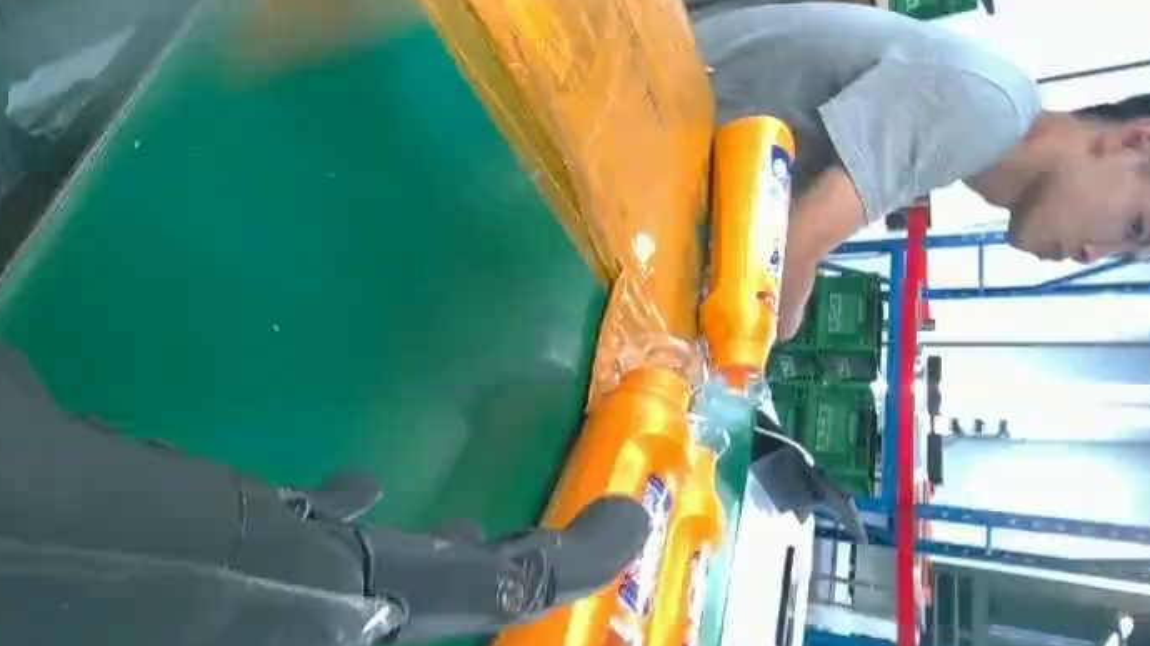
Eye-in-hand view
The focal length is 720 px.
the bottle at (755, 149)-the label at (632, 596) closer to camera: The label
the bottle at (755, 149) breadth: 0.066 metres
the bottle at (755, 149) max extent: 0.271 metres
